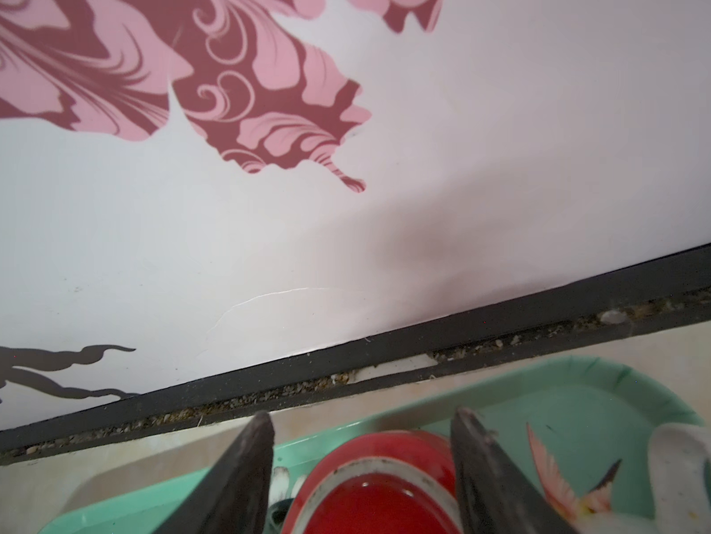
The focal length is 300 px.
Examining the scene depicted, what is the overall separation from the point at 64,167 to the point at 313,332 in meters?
0.17

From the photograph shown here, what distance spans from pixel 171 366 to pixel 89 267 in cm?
13.5

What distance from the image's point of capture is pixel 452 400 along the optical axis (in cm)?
17.3

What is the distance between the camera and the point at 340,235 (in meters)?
0.16

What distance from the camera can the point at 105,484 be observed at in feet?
0.83

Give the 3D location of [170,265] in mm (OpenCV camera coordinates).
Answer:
(-105, -1, 170)

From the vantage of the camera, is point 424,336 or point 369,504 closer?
point 369,504

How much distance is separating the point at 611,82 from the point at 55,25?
0.18 meters

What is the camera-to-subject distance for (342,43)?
91 mm

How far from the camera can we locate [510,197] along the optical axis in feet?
0.49

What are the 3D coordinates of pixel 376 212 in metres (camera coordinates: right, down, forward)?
(0.010, -0.026, 0.150)

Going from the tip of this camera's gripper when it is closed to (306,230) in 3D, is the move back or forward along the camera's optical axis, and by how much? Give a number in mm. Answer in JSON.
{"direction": "forward", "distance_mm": 60}

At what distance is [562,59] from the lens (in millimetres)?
100

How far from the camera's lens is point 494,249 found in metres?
0.18

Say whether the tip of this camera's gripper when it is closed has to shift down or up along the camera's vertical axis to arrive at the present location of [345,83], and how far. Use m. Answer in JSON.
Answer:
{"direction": "up", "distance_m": 0.106}

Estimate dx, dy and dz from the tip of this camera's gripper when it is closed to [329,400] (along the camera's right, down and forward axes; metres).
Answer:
(-0.018, 0.040, 0.115)

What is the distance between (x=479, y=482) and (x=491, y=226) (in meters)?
0.12

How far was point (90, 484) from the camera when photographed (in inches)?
10.26

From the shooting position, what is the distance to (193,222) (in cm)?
14.6

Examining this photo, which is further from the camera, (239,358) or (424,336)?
(239,358)

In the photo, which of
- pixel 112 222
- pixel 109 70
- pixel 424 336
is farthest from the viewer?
pixel 424 336

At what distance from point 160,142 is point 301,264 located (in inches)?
3.52

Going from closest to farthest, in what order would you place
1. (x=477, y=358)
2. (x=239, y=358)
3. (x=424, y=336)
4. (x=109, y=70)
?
(x=109, y=70)
(x=477, y=358)
(x=424, y=336)
(x=239, y=358)

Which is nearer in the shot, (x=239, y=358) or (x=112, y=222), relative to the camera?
(x=112, y=222)

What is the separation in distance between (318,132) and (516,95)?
0.08m

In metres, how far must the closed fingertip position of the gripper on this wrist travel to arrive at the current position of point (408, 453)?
0.02

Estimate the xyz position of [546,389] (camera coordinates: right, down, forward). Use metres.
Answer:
(0.103, 0.062, 0.162)
